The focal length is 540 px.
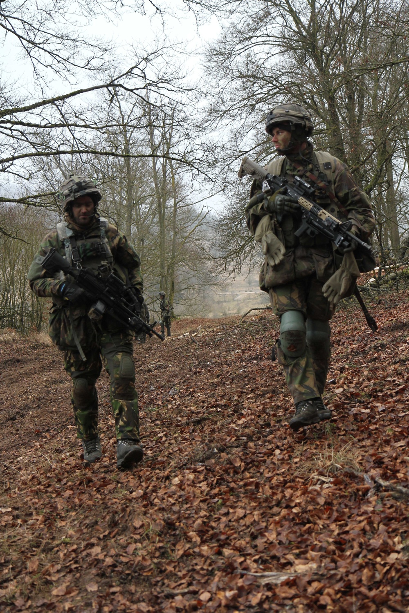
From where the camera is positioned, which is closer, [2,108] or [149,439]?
[149,439]

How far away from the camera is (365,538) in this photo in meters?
2.53

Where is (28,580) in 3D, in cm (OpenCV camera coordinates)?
(-93, 144, 285)

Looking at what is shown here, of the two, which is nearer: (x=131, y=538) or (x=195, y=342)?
(x=131, y=538)

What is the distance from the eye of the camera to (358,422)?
13.6 feet

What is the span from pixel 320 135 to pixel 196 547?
11809 mm

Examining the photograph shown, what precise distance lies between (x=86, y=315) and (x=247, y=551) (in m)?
2.45

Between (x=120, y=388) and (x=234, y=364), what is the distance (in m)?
4.81

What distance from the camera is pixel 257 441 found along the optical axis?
4254mm

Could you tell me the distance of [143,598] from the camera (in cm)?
251

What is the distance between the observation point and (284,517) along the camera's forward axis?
9.59ft

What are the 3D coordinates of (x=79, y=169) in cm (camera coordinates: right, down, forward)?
(-264, -291, 1153)

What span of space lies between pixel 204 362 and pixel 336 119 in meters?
6.56

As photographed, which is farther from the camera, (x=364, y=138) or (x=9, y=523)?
(x=364, y=138)

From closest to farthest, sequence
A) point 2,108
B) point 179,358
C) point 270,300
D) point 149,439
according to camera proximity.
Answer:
point 270,300, point 149,439, point 2,108, point 179,358

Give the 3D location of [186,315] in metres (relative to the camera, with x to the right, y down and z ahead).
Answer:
(-1.16, 0.57, 35.31)

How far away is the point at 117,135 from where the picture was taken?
38.0 feet

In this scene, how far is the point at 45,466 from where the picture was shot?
4.98 m

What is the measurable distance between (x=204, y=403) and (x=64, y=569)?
339 centimetres

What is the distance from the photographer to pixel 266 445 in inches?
161

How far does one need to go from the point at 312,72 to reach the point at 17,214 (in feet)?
45.9

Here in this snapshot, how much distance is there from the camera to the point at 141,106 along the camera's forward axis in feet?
36.8

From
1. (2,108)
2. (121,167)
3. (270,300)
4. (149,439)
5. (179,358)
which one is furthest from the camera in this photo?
(121,167)
